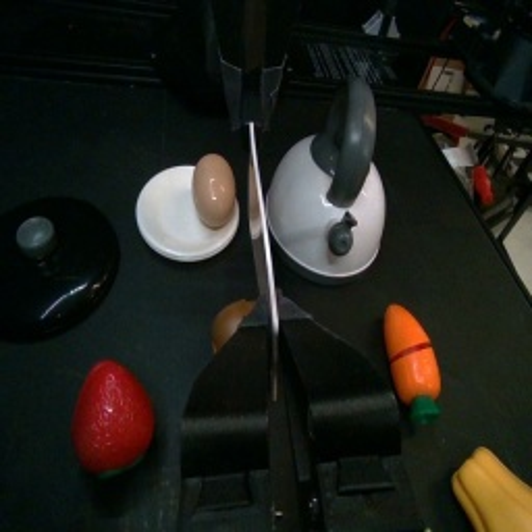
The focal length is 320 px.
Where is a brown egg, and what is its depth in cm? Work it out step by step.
Location: (215, 188)
Opposite edges: (194, 192), (235, 192)
Apparent size = 235 - 194 = 41 px
Physical size ≈ 4.3 cm
Depth = focal length · physical size / apparent size = 320 · 4.3 / 41 = 33.6 cm
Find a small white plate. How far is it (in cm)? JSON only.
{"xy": [167, 223], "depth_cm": 34.1}
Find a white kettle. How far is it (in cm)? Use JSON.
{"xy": [333, 208], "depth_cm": 30.4}
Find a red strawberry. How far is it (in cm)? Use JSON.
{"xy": [115, 416], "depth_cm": 20.2}
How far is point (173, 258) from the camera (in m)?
0.318
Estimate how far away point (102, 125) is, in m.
0.417
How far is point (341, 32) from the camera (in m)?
0.697
